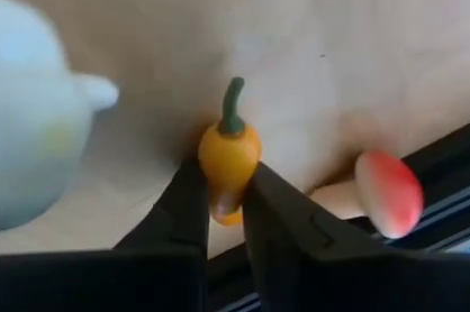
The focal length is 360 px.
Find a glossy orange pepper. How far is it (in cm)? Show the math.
Location: (228, 149)
Edge pixels: (200, 141), (260, 160)
Apparent span = sqrt((260 - 200)**2 + (160 - 141)**2) = 63 px
Physical span ~ 1.7 cm
Depth = focal length * physical span / apparent span = 360 * 1.7 / 63 = 9.7 cm
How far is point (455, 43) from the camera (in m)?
0.106
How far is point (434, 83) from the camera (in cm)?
11.6
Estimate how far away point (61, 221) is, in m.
0.110
